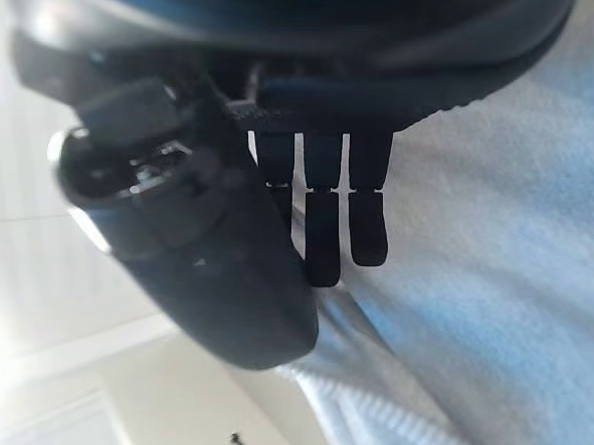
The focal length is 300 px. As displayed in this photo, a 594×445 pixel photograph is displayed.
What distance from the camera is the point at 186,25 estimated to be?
43 millimetres

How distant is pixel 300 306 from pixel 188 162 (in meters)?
0.044

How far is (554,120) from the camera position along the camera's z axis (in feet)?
0.281

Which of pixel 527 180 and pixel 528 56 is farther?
pixel 527 180

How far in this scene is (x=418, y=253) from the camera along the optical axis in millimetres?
126

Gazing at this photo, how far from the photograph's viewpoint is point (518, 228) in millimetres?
102

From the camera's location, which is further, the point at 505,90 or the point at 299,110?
the point at 505,90

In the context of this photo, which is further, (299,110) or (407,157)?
(407,157)

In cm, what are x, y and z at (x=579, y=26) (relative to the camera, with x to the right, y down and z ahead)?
(7.8, -5.4, 8.1)

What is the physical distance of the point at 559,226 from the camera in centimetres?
8.9

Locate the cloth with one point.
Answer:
(507,229)

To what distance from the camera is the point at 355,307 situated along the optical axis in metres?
0.129

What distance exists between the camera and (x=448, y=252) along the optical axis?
0.118 meters

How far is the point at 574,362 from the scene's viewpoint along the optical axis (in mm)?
82

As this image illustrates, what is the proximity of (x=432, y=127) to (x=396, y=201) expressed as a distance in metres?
0.035

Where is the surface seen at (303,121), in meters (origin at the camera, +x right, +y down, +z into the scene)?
(0.001, -0.024, 0.072)

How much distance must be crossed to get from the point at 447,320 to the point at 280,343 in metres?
0.070

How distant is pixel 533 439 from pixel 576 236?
0.236 ft
